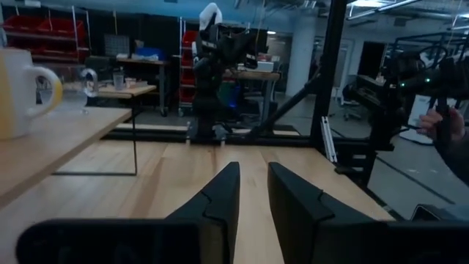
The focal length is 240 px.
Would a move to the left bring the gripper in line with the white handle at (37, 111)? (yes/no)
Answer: Yes
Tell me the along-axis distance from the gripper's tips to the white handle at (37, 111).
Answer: 19.0 cm
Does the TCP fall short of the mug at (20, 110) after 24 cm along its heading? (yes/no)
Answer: No
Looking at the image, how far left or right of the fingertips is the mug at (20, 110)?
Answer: 27.0 cm left
